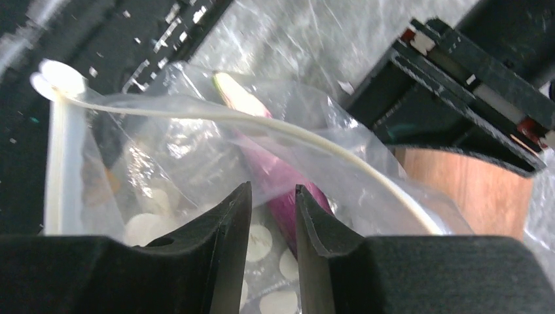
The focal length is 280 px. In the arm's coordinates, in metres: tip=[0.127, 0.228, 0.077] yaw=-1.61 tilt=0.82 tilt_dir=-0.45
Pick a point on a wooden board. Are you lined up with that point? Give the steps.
Wooden board: at (490, 192)
Where the gripper would land if it went straight down: (242, 171)
Offset right in the image ≈ 0.288 m
Offset up in the image ≈ -0.048 m
Image right, in the arm's axes = (cos(yaw), sin(yaw)) = (cos(-1.61), sin(-1.61)) = (-0.039, -0.999)
Image up, in the arm's axes = (-sin(yaw), cos(yaw)) = (0.999, -0.039)
Move = offset right × image right + offset up × image up = 0.288 × (-0.039, -0.999) + (-0.048) × (0.999, -0.039) = (-0.059, -0.286) m
Goal = tip + move = (0.127, 0.228) + (-0.059, -0.286) = (0.068, -0.058) m
Length of the move = √((-0.059)² + (-0.286)²) = 0.292 m
Lined up (within 0.02 m)? 0.292 ≥ 0.02, so no
